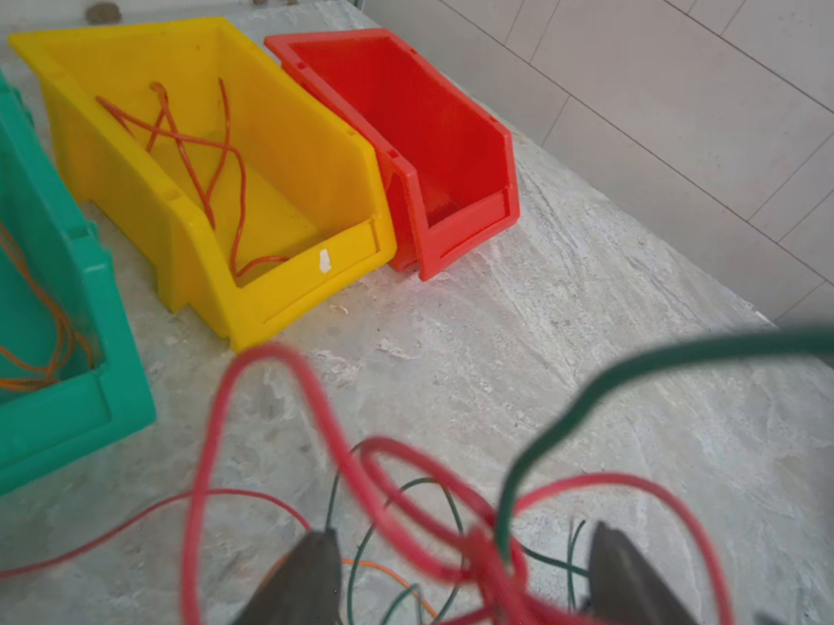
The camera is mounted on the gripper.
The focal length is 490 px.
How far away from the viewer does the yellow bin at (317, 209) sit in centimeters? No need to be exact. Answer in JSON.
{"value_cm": 33}

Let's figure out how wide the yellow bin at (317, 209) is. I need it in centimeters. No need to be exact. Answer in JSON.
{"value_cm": 12}

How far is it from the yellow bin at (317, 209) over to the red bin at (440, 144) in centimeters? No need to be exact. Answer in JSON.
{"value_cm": 12}

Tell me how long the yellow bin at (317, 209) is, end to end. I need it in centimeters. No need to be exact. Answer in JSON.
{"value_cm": 18}

